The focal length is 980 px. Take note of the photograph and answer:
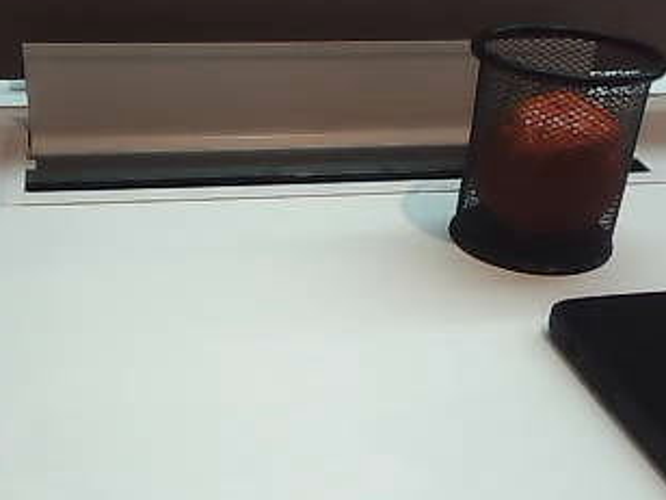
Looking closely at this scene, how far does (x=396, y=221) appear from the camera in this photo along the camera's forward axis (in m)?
0.517

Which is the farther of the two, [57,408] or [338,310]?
[338,310]

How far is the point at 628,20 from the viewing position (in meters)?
0.699

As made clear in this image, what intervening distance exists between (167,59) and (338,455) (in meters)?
0.318

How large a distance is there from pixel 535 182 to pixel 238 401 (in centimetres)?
18.4

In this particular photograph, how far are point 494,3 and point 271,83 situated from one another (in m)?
0.163

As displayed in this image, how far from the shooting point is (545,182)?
463mm

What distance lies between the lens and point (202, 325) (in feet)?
1.345

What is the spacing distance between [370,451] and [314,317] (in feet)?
0.307

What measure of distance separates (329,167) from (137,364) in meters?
0.227

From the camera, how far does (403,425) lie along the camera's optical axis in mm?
358

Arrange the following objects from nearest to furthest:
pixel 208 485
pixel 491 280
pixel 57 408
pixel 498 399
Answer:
pixel 208 485, pixel 57 408, pixel 498 399, pixel 491 280

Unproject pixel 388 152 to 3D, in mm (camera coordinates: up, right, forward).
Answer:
(58, 33, 602)

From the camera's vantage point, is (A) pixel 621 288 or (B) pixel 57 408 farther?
(A) pixel 621 288

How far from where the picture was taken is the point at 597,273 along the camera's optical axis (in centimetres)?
47.8

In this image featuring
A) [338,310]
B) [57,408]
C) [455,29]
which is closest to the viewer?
[57,408]

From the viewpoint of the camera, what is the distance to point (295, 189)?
54.7 cm

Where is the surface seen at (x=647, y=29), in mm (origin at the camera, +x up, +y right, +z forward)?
(148, 213, 707)

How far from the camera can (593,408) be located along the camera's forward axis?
0.377 metres

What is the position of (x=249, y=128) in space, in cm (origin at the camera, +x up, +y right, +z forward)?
(7.5, -5.2, 61.7)

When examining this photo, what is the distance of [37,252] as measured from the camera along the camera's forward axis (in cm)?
46.0

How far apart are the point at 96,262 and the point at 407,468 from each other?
0.193 m

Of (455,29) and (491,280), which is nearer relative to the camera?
(491,280)
